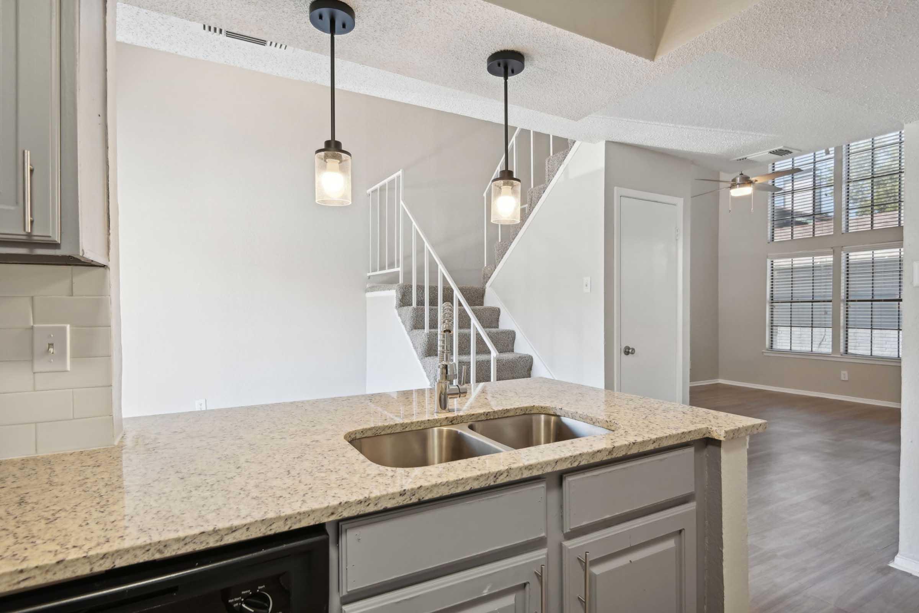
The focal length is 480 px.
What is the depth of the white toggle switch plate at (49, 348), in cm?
118.8
